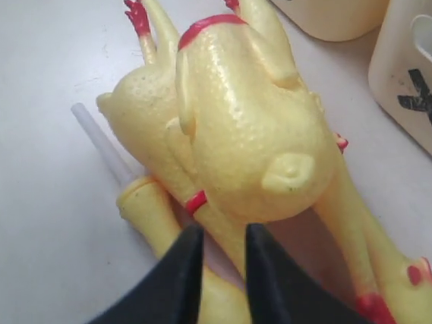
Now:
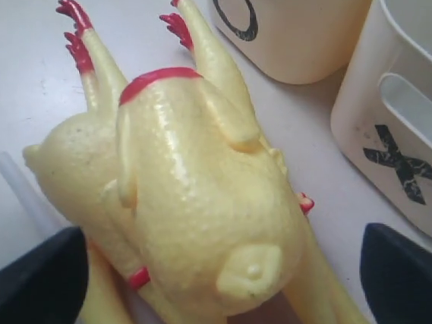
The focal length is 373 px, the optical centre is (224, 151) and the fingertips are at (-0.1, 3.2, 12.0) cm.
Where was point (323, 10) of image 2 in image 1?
out of view
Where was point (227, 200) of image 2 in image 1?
[270, 119]
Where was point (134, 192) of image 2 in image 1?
[193, 119]
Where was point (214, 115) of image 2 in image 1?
[258, 56]
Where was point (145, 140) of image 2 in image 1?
[201, 76]
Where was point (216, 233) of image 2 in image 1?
[261, 143]
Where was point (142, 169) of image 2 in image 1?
[199, 100]
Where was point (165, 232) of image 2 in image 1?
[220, 145]
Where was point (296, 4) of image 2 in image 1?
out of view
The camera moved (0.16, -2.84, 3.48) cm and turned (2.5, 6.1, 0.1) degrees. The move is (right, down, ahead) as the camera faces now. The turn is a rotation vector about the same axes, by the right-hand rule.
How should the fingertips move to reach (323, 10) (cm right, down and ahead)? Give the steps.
Match in image 1: out of view, so can't triangulate
Depth by eye ≈ 25.9 cm
Right of the camera = (x − centre x) × depth ÷ focal length = (323 − 224) × 25.9 ÷ 373 = 6.9 cm
Down from the camera = (y − centre y) × depth ÷ focal length = (10 − 151) × 25.9 ÷ 373 = -9.8 cm
From the fingertips = (right, down, depth) − fingertips = (6.9, -9.8, 25.9) − (-0.1, 3.2, 12.0) = (7.0, -13.0, 13.9) cm
Between the fingers? no
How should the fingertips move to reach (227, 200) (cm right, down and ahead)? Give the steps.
Match in image 1: (270, 119)
Lens distortion: small
Without the rotation = (270, 119) rotated by (-2.5, -6.1, -0.1) degrees = (230, 135)
Shift in y = 135 − 200 = -65 px
Pixels from centre = 135 − 151 = -16 px
Depth = (focal length × move down − pixels from centre × move ahead) ÷ shift = (373 × (-2.84) − (-16) × 3.48) ÷ (-65) = (-1059.32 − (-55.68)) ÷ (-65) = -1003.64 ÷ (-65) = 15.4 cm
Right of the camera = (x − centre x) × depth ÷ focal length = (227 − 224) × 15.4 ÷ 373 = 0.1 cm
Down from the camera = (y − centre y) × depth ÷ focal length = (200 − 151) × 15.4 ÷ 373 = 2.0 cm
From the fingertips = (right, down, depth) − fingertips = (0.1, 2.0, 15.4) − (-0.1, 3.2, 12.0) = (0.2, -1.2, 3.4) cm
Between the fingers? no
